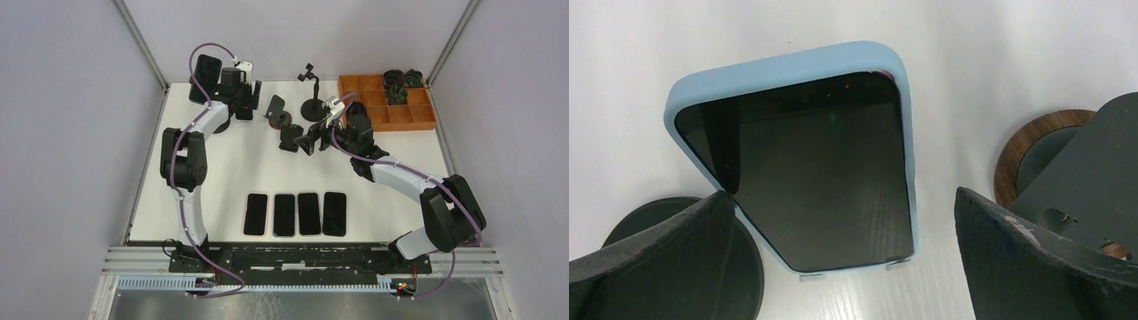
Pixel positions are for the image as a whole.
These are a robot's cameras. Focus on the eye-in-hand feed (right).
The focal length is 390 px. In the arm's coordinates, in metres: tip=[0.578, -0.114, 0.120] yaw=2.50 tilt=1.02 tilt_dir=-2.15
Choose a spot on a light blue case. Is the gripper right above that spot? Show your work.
Light blue case: pixel (808, 162)
Where the gripper would land: (846, 198)
Offset right in the image ≈ -0.011 m
Offset up in the image ≈ 0.013 m
Image right, in the arm's axes = (cos(yaw), sin(yaw)) = (cos(2.50), sin(2.50)) = (-0.801, 0.598)
Image up, in the arm's axes = (-sin(yaw), cos(yaw)) = (-0.598, -0.801)
Move = offset right · image right + offset up · image up = -0.011 · (-0.801, 0.598) + 0.013 · (-0.598, -0.801) = (0.001, -0.017) m
Goal = tip + move = (0.578, -0.114) + (0.001, -0.017) = (0.579, -0.131) m
Distance to move = √(0.001² + (-0.017)²) = 0.017 m
Lined up (within 0.02 m)? 0.017 < 0.02, so yes
